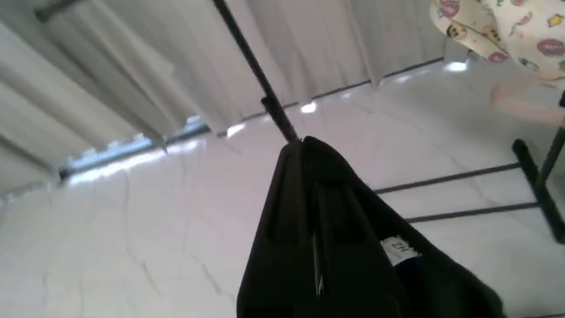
What's the distance to the spot at pixel x=138, y=40 from the camera position?
A) 0.8 metres
B) 1.3 metres
C) 0.5 metres
D) 0.3 metres
B) 1.3 metres
How far away from the viewer does the spot at pixel x=10, y=260 sit?
A) 8.2 metres
B) 2.0 metres
C) 4.0 metres
B) 2.0 metres
How far apart, point to point, are the spot at pixel x=10, y=260 and the spot at pixel x=147, y=112?
A) 0.8 metres
B) 1.5 metres
C) 4.6 metres
D) 2.6 metres
B) 1.5 metres
please estimate depth for the spot at pixel x=229, y=48
A) 1.5 metres
B) 2.8 metres
A) 1.5 metres
what is distance of the spot at pixel x=463, y=67 to the camera
A) 4.8 metres
B) 0.8 metres
C) 2.7 metres
D) 1.5 metres
D) 1.5 metres
Find the distance between the spot at pixel x=147, y=112 and the camera.
A) 0.9 metres
B) 0.4 metres
C) 1.7 metres
D) 3.5 metres
C) 1.7 metres
